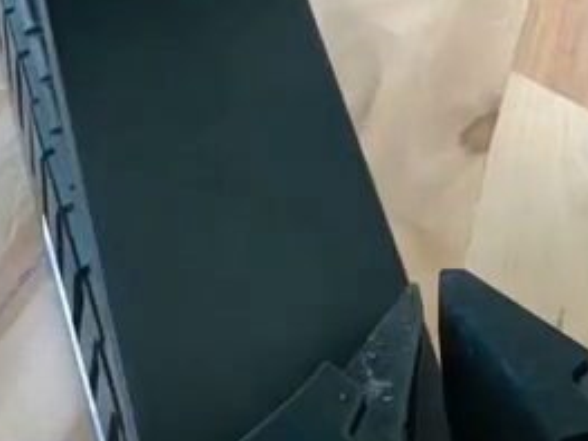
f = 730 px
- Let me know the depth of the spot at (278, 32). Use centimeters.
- Approximately 13.7 cm.
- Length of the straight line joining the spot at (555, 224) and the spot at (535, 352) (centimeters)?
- Approximately 17.5 cm.
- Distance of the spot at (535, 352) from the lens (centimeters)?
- Approximately 7.5 cm.
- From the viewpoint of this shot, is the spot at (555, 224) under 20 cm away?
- No.
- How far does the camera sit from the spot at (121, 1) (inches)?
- Approximately 5.2 in.
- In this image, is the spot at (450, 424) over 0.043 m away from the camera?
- Yes.
